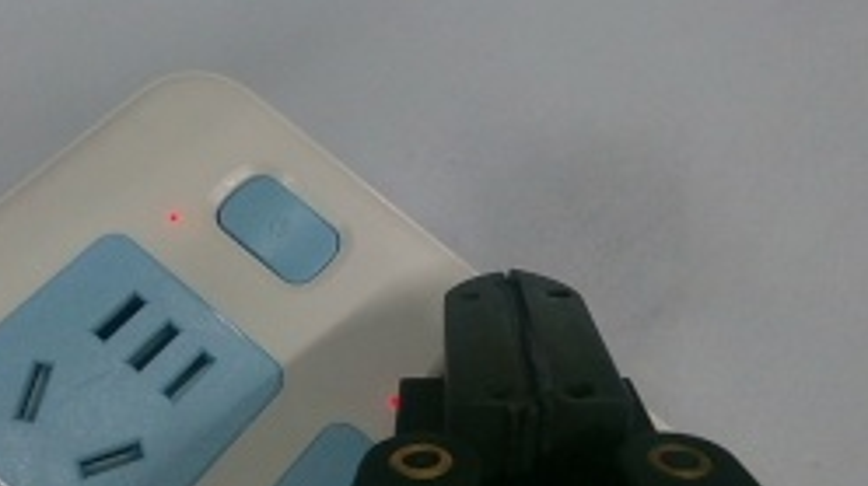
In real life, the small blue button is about 18 mm long.
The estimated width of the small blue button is 12 mm.
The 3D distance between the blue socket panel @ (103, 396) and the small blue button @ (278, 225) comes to 35 mm.
